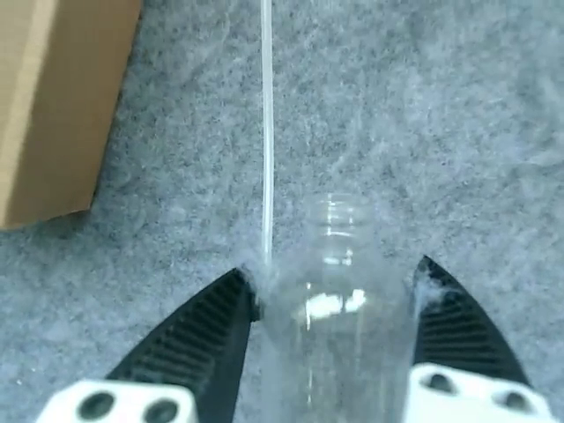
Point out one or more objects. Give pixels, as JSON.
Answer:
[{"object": "uncapped bottle", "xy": [339, 300]}]

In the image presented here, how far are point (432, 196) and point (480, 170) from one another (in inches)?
0.64

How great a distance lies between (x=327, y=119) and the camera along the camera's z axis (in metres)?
0.13

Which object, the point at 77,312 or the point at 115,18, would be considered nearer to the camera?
the point at 115,18

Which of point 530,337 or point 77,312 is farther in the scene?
point 77,312

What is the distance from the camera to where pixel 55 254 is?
150 mm

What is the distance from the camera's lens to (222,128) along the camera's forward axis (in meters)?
0.14

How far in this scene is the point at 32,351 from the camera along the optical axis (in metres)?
0.16

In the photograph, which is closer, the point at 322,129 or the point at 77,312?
the point at 322,129

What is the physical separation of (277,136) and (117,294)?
0.08 meters

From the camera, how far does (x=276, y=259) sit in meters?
0.14

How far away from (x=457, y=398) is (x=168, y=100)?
4.68 inches

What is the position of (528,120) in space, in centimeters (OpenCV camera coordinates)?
(7.5, -2.7, 12.1)

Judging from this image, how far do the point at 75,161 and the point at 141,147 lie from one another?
0.02 meters

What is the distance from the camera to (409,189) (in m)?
0.13

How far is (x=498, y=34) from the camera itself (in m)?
0.12

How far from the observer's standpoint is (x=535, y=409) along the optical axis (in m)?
0.07

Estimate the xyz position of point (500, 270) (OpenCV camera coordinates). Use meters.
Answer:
(0.070, 0.019, 0.128)
